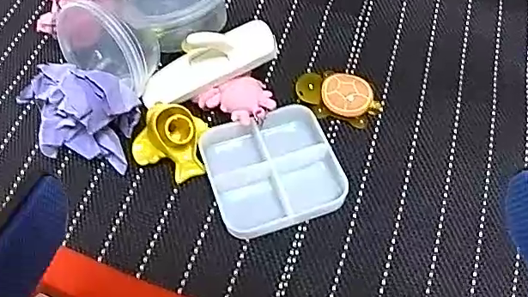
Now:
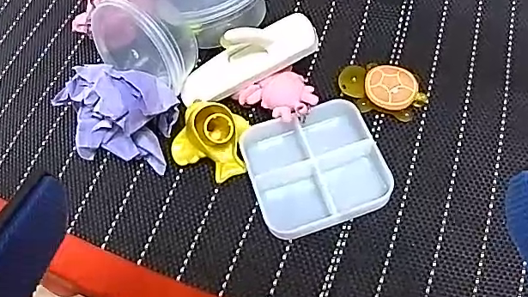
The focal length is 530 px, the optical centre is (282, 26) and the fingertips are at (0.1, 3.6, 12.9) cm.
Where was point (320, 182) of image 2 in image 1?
[277, 184]
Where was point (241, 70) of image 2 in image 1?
[202, 74]
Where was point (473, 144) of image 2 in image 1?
[426, 151]
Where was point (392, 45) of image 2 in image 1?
[349, 55]
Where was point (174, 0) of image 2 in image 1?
[138, 4]
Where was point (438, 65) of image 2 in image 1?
[392, 75]
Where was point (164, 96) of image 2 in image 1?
[126, 97]
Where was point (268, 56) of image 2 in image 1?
[228, 61]
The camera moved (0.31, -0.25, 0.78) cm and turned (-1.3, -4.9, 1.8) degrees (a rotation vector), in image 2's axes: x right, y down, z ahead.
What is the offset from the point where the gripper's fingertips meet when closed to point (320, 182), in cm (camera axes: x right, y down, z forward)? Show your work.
Match in image 1: (277, 184)
Lens distortion: small
Without the rotation = (277, 184) rotated by (1.3, 4.9, -1.8) degrees = (327, 171)
Disparity in y = 171 - 182 = -11 px
Pixels from centre = 171 - 26 = 145 px
Depth = (focal length · move down - pixels from centre · move ahead) / disparity = (530 · (-0.25) - 145 · 0.78) / (-11) = (-132.5 - 113.1) / (-11) = -245.6 / (-11) = 22.3 cm
Right of the camera ≈ 1.6 cm
Down from the camera ≈ 6.8 cm
Offset = (right, down, depth) - fingertips = (1.6, 6.8, 22.3) - (0.1, 3.6, 12.9) = (1.5, 3.2, 9.4) cm
Between the fingers? no
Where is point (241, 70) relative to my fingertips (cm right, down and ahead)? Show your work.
Match in image 1: (202, 74)
Lens distortion: small
Without the rotation = (202, 74) rotated by (1.3, 4.9, -1.8) degrees = (249, 63)
Disparity in x = 249 - 241 = 8 px, too small to triangulate
Depth by eye ≈ 25.4 cm
Right of the camera = (x - centre x) · depth / focal length = (241 - 282) · 25.4 / 530 = -2.0 cm
Down from the camera = (y - centre y) · depth / focal length = (70 - 26) · 25.4 / 530 = 2.1 cm
Offset = (right, down, depth) - fingertips = (-2.0, 2.1, 25.4) - (0.1, 3.6, 12.9) = (-2.1, -1.5, 12.5) cm
Between the fingers? no
